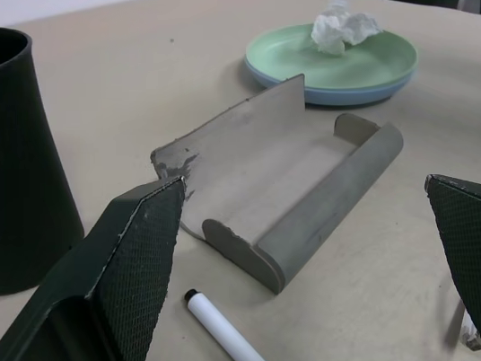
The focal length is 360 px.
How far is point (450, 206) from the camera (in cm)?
8.8
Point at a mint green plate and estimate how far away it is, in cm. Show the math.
Location: (371, 70)
Edge pixels: (245, 57), (412, 73)
Size in pixels = sqrt((412 - 245)^2 + (73 - 57)^2) = 168 px
Physical size: about 17.9 cm
Depth = focal length * physical size / size in pixels = 360 * 17.9 / 168 = 38.4 cm
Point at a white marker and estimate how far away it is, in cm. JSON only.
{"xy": [202, 308], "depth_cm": 17.8}
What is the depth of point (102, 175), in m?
0.27
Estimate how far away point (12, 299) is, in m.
0.19
